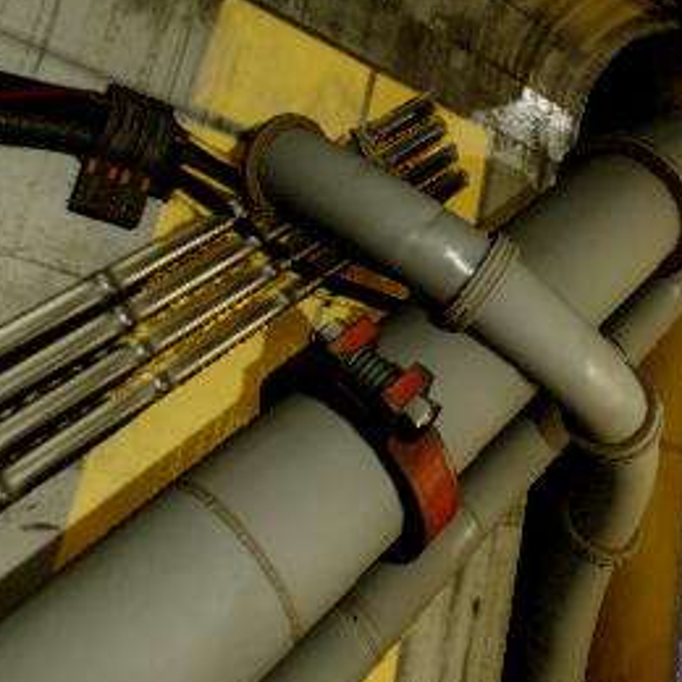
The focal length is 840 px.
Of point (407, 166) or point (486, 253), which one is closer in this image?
point (486, 253)

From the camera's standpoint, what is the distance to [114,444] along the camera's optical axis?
8.65 feet

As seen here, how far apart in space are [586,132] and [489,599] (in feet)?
7.44

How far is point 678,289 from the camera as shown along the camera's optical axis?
3.63 metres

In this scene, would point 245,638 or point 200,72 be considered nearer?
point 245,638

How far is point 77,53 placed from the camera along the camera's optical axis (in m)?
2.48

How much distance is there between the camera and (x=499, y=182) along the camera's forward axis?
352cm

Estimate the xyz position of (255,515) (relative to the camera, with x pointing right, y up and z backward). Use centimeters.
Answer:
(-18, -38, -213)

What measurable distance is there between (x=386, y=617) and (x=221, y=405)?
817mm

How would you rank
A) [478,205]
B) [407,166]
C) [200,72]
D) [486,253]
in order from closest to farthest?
[486,253] < [200,72] < [407,166] < [478,205]

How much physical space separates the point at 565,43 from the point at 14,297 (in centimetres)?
255

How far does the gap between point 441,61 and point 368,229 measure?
1294 millimetres

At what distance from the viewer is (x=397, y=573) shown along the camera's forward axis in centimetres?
280

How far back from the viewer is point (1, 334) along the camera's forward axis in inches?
93.1

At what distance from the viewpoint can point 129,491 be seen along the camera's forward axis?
268 centimetres

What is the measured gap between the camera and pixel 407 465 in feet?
7.29

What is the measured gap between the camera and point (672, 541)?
3.86m

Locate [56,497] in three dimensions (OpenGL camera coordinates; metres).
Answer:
(-0.76, -0.39, -2.56)

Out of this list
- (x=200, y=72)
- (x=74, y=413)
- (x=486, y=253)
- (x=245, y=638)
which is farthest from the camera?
(x=200, y=72)

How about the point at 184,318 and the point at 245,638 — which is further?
the point at 184,318

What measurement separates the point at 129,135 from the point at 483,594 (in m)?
2.25

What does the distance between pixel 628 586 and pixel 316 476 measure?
6.97 feet

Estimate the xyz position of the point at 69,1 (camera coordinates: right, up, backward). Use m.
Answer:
(-0.80, 1.02, -2.45)
